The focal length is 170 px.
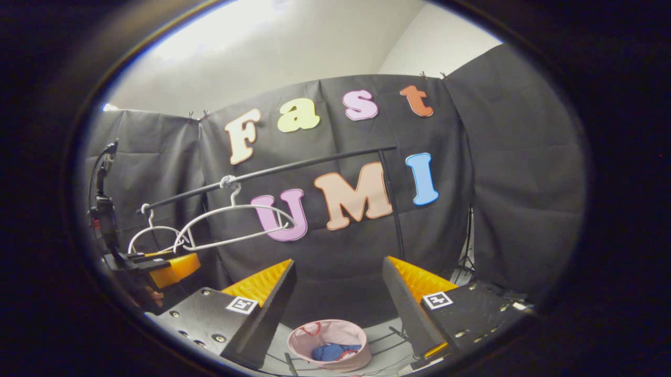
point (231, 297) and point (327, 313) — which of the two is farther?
point (327, 313)

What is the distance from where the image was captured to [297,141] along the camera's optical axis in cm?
83.2

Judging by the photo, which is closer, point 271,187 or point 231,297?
point 231,297

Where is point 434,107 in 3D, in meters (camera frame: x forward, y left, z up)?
(0.822, -0.639, 0.639)

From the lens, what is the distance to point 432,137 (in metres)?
0.813

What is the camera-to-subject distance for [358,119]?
2.757ft

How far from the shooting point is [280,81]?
87.1cm

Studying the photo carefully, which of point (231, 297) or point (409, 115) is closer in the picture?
point (231, 297)

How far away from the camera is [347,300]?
806 mm

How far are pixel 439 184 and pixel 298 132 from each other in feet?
2.760

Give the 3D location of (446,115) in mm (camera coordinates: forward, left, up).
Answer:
(816, -724, 581)

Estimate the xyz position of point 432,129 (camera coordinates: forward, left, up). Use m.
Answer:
(0.816, -0.570, 0.432)

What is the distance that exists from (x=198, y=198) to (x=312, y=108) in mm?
876

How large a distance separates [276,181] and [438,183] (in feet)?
2.871

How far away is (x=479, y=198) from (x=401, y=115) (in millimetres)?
744

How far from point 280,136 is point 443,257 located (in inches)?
50.03

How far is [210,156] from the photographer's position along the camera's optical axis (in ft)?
2.594

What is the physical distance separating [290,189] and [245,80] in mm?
1046

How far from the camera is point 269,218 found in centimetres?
83.4

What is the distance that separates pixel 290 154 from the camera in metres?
0.828

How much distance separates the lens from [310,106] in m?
0.841
